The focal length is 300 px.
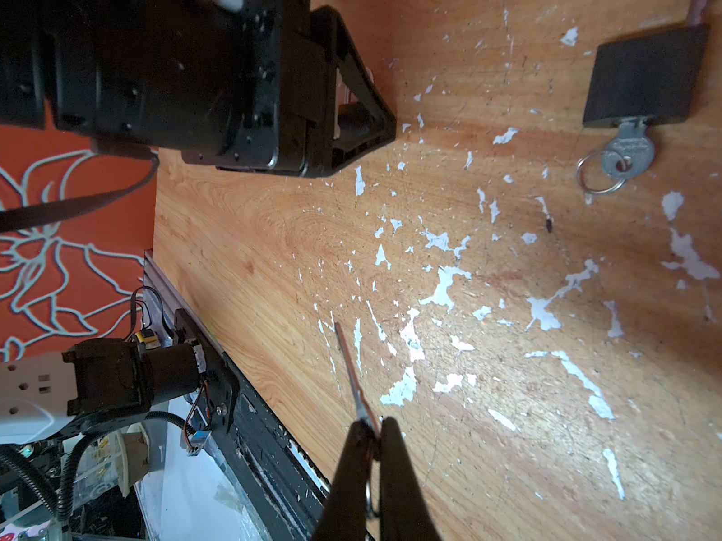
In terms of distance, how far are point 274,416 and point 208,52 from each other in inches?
11.97

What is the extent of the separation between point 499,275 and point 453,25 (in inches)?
5.28

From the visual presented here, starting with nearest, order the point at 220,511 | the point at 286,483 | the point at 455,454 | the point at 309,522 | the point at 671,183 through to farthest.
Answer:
1. the point at 671,183
2. the point at 455,454
3. the point at 309,522
4. the point at 286,483
5. the point at 220,511

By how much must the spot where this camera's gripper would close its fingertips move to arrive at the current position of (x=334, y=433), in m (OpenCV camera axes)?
(-0.025, 0.078, 0.159)

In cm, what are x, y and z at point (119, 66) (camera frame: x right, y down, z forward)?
(-7.5, -6.0, 9.7)

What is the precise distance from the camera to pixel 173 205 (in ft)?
1.611

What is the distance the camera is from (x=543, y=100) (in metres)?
0.138

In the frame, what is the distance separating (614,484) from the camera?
129 mm

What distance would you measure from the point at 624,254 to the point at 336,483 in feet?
0.448

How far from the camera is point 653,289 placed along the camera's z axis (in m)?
0.116

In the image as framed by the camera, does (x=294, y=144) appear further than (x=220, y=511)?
No

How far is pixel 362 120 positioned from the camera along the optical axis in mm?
189

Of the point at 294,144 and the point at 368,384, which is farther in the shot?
the point at 368,384

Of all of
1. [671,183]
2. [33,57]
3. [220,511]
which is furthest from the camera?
[220,511]

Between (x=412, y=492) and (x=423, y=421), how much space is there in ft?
0.455

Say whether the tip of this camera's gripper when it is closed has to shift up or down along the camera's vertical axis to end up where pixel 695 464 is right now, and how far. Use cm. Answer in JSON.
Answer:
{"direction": "down", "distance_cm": 2.1}

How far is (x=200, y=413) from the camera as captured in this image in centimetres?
42.9

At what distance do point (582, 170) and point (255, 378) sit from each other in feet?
1.101

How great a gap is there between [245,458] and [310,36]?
0.392 m

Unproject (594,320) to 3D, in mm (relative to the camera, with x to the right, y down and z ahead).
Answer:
(103, 21, 130)

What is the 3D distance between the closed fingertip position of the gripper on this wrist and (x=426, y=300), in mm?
104

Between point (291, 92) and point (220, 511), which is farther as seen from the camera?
point (220, 511)

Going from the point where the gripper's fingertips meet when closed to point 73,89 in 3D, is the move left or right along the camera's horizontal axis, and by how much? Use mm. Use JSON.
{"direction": "left", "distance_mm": 89}

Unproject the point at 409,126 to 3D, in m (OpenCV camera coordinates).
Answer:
(0.031, -0.086, 0.189)

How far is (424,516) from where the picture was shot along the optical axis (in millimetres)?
61

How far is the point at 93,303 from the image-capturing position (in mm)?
603

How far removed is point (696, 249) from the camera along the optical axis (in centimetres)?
10.7
